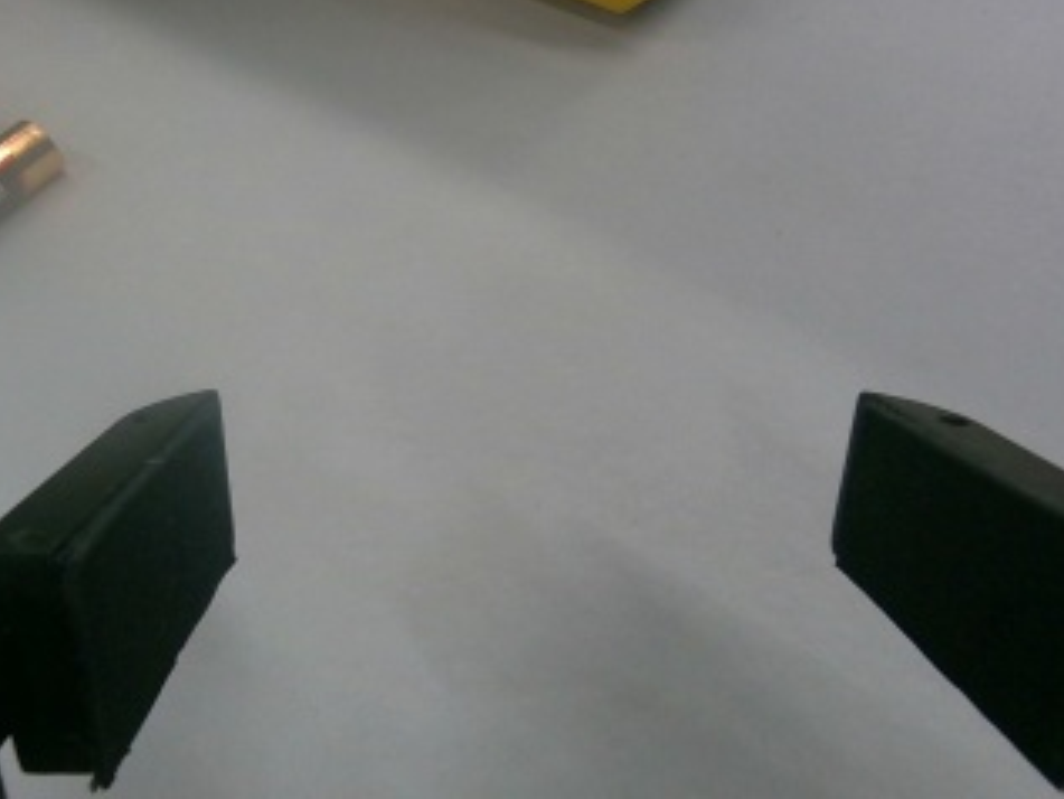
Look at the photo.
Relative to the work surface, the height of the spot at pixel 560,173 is 0.0 inches.
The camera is 5.0 inches above the work surface.
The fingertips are 1.0 inches off the work surface.
